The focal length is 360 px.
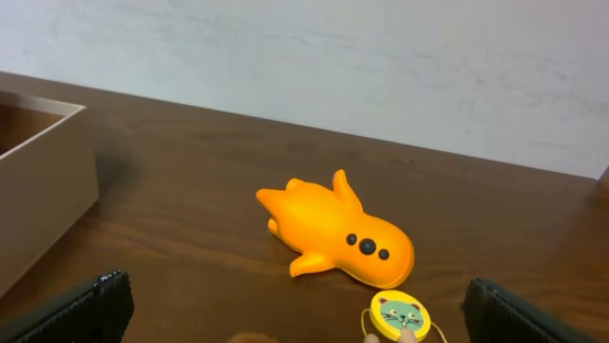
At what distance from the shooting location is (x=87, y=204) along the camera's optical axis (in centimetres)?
34.1

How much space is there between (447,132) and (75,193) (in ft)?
1.833

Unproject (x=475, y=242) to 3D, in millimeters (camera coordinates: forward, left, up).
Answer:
(419, -200, -83)

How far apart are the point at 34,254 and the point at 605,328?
0.508 meters

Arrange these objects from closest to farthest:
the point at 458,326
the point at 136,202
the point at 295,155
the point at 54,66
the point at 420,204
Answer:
the point at 458,326 → the point at 136,202 → the point at 420,204 → the point at 295,155 → the point at 54,66

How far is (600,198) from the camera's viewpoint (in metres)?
0.584

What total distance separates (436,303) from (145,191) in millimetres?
321

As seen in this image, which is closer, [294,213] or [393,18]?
[294,213]

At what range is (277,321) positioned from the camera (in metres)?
0.282

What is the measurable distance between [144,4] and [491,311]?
605 mm

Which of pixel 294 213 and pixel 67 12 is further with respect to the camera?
pixel 67 12

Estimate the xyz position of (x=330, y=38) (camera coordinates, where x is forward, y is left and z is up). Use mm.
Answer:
(552, -40, 206)

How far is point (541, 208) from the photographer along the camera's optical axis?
519 millimetres

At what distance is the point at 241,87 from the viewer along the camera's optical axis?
59.4cm

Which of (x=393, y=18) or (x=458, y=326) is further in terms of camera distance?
(x=393, y=18)

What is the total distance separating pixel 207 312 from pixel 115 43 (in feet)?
1.589

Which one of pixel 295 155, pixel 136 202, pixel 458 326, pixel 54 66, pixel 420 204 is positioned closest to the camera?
pixel 458 326

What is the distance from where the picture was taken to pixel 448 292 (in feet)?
1.126

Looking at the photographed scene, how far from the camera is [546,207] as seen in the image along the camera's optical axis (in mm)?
525

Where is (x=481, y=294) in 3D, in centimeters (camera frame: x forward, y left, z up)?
(8.9, -4.4, -3.1)

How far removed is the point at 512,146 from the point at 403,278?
45.5 cm

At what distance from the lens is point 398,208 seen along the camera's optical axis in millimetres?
451

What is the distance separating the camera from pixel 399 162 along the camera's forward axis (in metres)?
0.566
